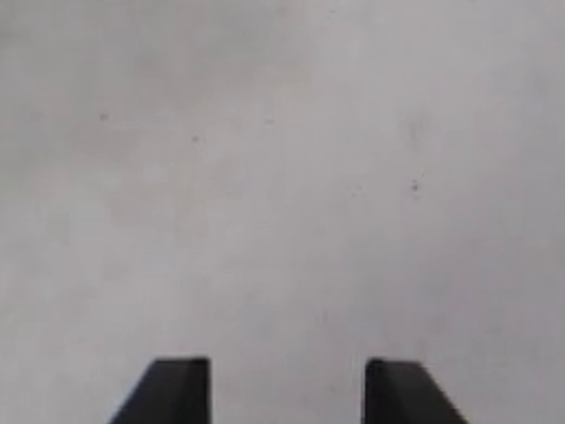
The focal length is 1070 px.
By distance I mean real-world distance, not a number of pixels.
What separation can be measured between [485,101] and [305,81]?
55 millimetres

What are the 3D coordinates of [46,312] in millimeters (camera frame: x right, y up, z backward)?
(-62, -26, -284)

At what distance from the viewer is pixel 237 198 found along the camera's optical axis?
298mm

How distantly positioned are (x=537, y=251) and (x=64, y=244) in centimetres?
13.5

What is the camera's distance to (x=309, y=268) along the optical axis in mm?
300

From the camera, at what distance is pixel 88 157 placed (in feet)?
0.95

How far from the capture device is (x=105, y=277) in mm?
288

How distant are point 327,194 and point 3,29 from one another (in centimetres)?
10.0

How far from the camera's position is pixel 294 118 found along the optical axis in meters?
0.30

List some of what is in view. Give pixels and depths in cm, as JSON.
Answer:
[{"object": "white tabletop", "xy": [561, 114], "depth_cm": 32.1}]

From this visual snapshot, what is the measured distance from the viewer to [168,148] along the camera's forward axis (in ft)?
0.97

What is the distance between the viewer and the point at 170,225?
0.29m

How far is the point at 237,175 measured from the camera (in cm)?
29.9

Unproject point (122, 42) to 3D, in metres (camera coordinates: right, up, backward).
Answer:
(-0.045, 0.047, -0.297)

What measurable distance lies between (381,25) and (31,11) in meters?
0.10
